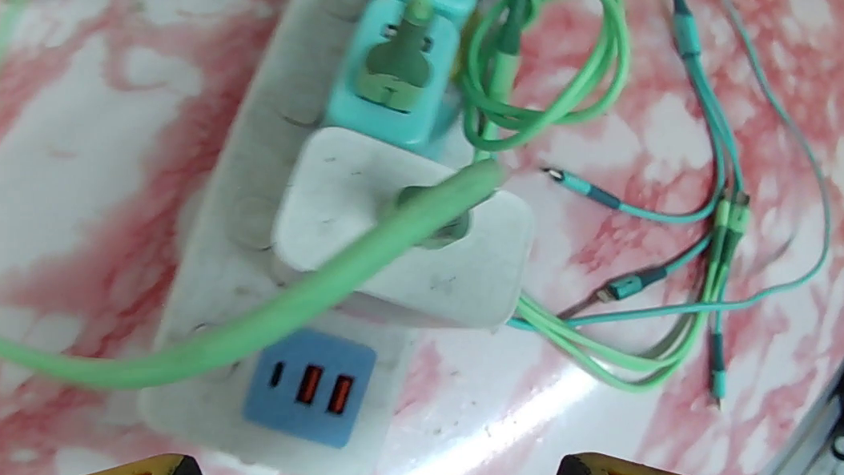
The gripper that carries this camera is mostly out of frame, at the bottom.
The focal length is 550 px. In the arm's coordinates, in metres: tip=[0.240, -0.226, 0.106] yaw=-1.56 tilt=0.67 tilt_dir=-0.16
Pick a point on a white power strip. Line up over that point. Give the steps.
White power strip: pixel (215, 255)
Going straight down, the gripper lands at: (317, 409)
Gap right in the picture: about -0.031 m
Gap up in the picture: about 0.046 m
Picture right, in the arm's axes = (cos(yaw), sin(yaw)) = (cos(-1.56), sin(-1.56)) = (0.011, -1.000)
Picture up, in the arm's axes = (-sin(yaw), cos(yaw)) = (1.000, 0.011)
Move = gap right * picture right + gap up * picture up = -0.031 * (0.011, -1.000) + 0.046 * (1.000, 0.011) = (0.046, 0.032) m
Target = tip + move = (0.240, -0.226) + (0.046, 0.032) = (0.286, -0.194) m
Distance to move = sqrt(0.046^2 + 0.032^2) = 0.056 m
Lined up before the move (within 0.02 m)? 0.056 >= 0.02, so no
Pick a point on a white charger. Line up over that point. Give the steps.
White charger: pixel (335, 199)
Going straight down, the gripper lands at: (317, 409)
Gap right in the picture: about 0.000 m
Gap up in the picture: about 0.052 m
Picture right, in the arm's axes = (cos(yaw), sin(yaw)) = (cos(-1.56), sin(-1.56)) = (0.011, -1.000)
Picture up, in the arm's axes = (-sin(yaw), cos(yaw)) = (1.000, 0.011)
Move = gap right * picture right + gap up * picture up = 0.000 * (0.011, -1.000) + 0.052 * (1.000, 0.011) = (0.052, 0.001) m
Target = tip + move = (0.240, -0.226) + (0.052, 0.001) = (0.292, -0.225) m
Distance to move = sqrt(0.052^2 + 0.001^2) = 0.052 m
Lined up before the move (within 0.02 m)? 0.052 >= 0.02, so no
